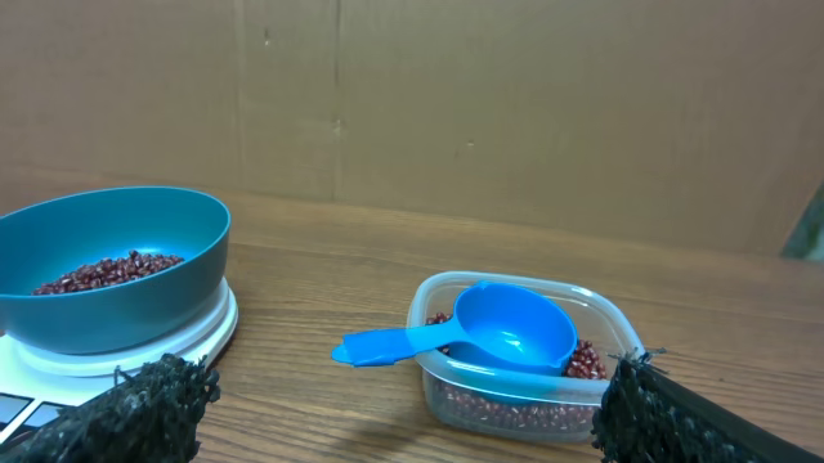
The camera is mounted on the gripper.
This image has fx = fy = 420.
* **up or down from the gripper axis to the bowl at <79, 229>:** down
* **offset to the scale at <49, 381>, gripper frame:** left by 23.9 cm, then down by 13.5 cm, then forward by 13.5 cm
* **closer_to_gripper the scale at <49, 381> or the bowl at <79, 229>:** the scale
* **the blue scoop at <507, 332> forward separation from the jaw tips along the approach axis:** 19.3 cm
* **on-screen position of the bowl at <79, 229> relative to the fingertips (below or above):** above
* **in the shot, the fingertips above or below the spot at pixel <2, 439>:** above
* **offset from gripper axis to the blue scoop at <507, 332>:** right by 7.7 cm, then down by 13.8 cm
